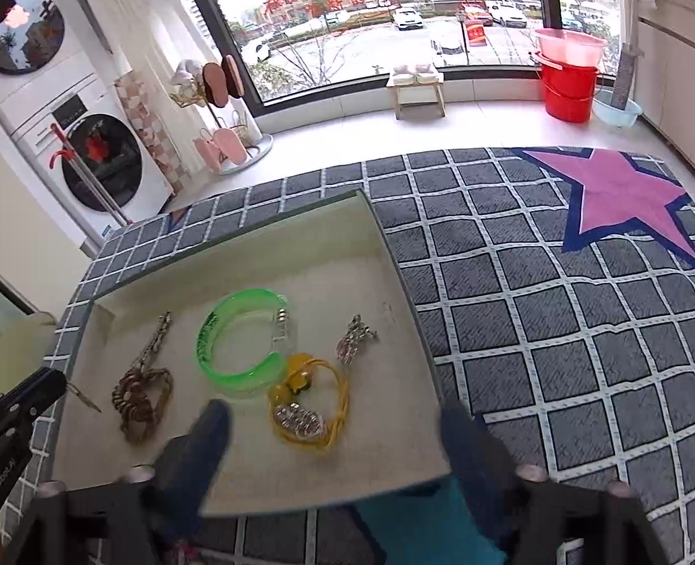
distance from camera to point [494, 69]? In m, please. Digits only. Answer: 1.45
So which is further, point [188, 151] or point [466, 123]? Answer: point [188, 151]
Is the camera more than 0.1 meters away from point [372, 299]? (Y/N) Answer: Y
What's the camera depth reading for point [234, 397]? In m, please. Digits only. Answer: 0.21
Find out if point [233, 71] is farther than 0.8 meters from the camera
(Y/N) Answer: Y
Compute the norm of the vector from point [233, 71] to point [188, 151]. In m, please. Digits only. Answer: 0.54
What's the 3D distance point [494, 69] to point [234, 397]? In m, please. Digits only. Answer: 1.94
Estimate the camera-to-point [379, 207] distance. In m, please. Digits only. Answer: 0.29
